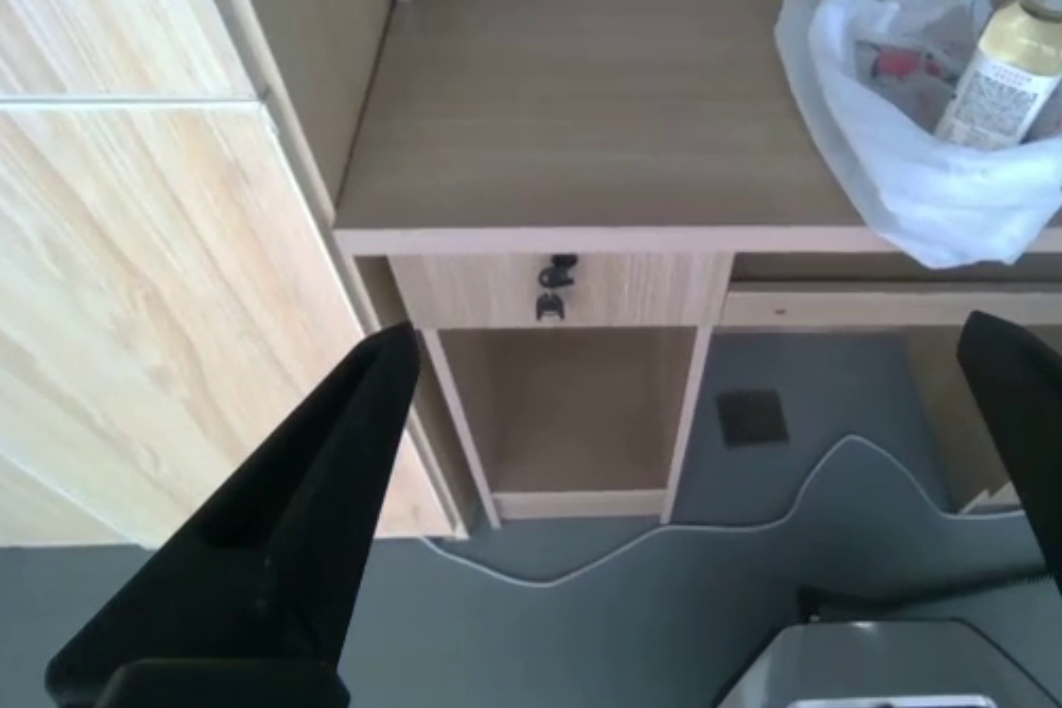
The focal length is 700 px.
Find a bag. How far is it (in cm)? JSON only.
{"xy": [878, 32], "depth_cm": 69.3}
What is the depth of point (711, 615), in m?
1.076
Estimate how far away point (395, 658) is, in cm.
102.8
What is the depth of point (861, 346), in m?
1.355
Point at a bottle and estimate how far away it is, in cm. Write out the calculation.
Location: (1029, 41)
Opposite edges: (980, 38), (1060, 78)
Size in the image = √((1060 − 980)² + (78 − 38)²) = 89 px
Actual size ≈ 6.2 cm
Distance = focal length × actual size / size in the image = 700 × 6.2 / 89 = 48.8 cm
